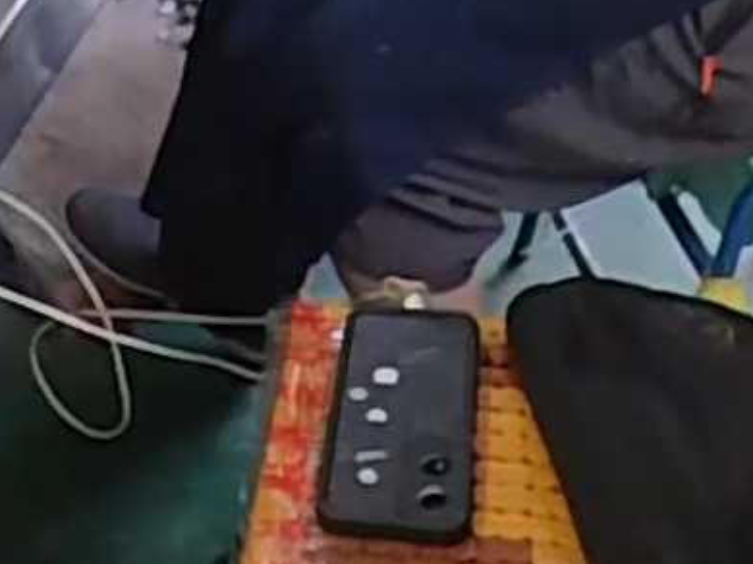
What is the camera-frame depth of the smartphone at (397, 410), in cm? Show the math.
Edges: (396, 306), (394, 540)
Real span across the line of sight: about 13.1 cm
Apparent span = sqrt((396 - 394)^2 + (540 - 306)^2) = 234 px
Focal length: about 1330 px
Depth = focal length * real span / apparent span = 1330 * 13.1 / 234 = 74.5 cm
